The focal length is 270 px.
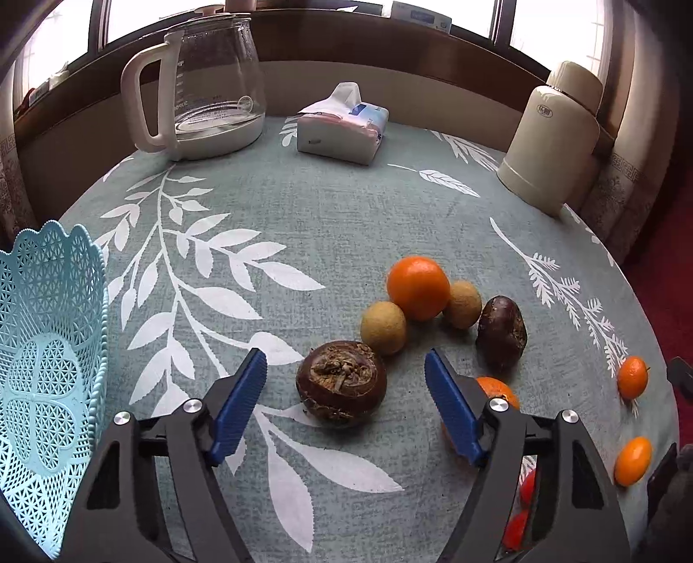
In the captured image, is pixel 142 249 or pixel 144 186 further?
pixel 144 186

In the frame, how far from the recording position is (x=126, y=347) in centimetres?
11.6

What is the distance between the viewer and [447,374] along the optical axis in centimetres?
9.3

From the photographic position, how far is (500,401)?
7.0 centimetres

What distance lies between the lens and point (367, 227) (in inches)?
8.05

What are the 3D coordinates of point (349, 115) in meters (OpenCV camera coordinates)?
(0.007, -0.191, 0.260)

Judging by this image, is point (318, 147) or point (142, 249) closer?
point (142, 249)

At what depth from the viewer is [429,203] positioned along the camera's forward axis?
238 mm

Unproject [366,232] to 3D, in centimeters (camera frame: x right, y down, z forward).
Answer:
(1.7, -3.9, 20.0)

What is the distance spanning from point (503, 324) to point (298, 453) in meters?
0.125

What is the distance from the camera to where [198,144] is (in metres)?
0.253

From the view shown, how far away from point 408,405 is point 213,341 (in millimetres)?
109

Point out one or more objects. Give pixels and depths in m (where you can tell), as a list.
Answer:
- cream thermos [552,134]
- brown water chestnut [341,383]
- tissue pack [342,126]: 0.255 m
- glass kettle [204,87]
- pale blue lattice basket [48,381]

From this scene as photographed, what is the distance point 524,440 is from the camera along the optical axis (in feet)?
0.171

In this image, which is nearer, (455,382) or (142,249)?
(455,382)

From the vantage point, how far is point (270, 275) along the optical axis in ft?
0.540

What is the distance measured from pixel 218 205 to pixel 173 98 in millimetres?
170

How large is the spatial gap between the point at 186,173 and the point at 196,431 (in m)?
0.275
